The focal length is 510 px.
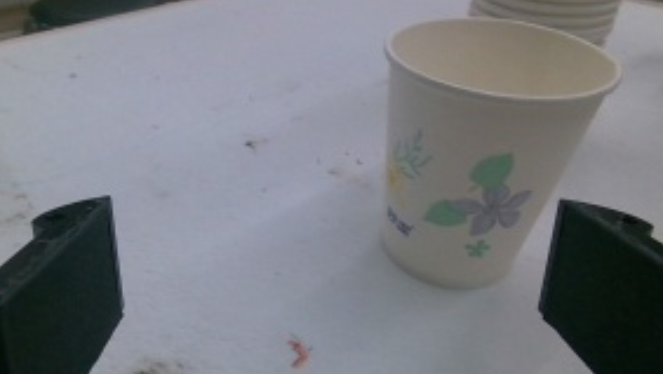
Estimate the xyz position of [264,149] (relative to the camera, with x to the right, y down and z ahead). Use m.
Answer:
(-0.036, -0.020, 0.273)

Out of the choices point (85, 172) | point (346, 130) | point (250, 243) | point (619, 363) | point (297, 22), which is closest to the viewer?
point (619, 363)

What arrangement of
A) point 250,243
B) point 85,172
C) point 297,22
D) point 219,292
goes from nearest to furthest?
point 219,292, point 250,243, point 85,172, point 297,22

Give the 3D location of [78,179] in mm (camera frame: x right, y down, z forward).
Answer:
(-122, -3, 237)

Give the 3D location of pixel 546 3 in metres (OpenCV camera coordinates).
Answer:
(0.100, -0.086, 0.256)

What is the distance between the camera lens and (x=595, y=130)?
32.0 cm

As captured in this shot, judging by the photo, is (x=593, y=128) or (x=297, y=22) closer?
(x=593, y=128)

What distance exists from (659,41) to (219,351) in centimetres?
49.6

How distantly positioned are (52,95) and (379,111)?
206mm

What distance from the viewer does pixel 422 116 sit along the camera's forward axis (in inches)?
6.50

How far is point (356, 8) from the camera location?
519mm

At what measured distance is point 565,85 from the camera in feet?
0.623

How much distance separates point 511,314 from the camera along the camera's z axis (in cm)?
18.7

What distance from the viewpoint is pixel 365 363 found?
16.4cm

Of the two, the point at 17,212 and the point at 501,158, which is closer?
the point at 501,158

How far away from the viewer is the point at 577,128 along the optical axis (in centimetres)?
16.1

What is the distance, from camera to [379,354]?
6.59 inches

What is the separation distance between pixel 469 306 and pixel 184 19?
1.234 ft

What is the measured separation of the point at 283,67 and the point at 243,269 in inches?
8.41

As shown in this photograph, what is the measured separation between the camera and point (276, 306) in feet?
0.592

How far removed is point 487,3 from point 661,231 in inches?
5.36

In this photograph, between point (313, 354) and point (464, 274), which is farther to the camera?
point (464, 274)
